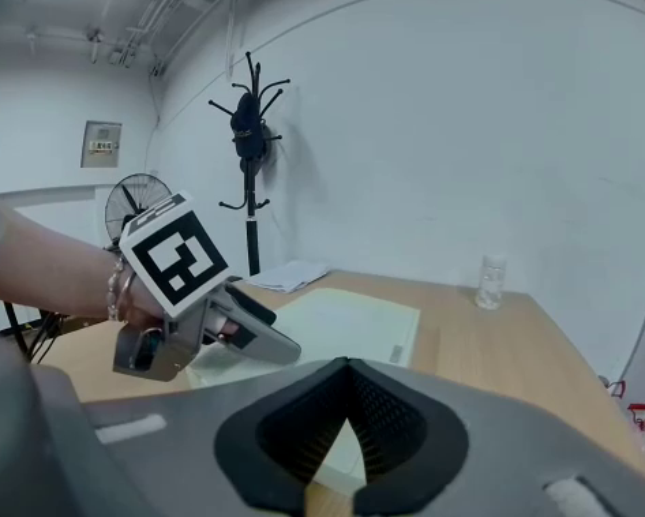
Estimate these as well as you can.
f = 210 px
Is point [291, 187] in excess of 40 centimeters from the lens? Format: JSON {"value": true}
What's the depth to point [198, 321] in cm? No need to be exact. Format: JSON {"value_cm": 15}
Between point [447, 253] and point [389, 116], what's the distance in cm? No need to be exact. Format: JSON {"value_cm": 56}
